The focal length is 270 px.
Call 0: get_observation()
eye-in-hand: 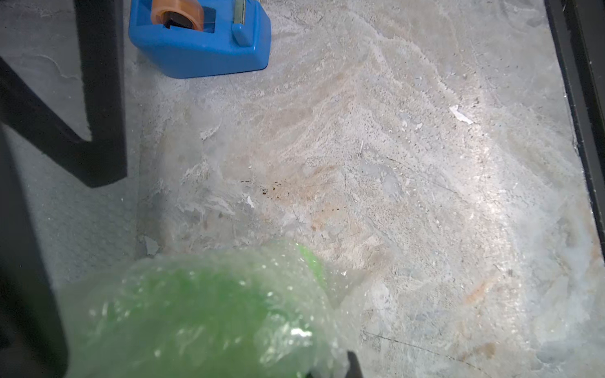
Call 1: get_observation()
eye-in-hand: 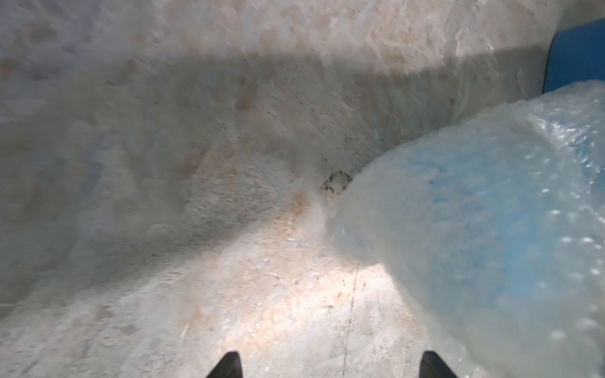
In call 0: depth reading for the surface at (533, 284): 20.0 centimetres.
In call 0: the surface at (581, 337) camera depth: 18.8 centimetres.
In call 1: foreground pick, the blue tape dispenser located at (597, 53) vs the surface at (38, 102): The surface at (38, 102).
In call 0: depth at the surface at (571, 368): 18.7 centimetres.
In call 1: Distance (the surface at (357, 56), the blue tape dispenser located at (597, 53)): 19.1 centimetres.
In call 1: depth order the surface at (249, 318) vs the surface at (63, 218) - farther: The surface at (249, 318).
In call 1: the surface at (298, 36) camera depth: 15.6 centimetres.
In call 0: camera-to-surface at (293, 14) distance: 28.1 centimetres.
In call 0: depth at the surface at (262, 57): 27.0 centimetres.
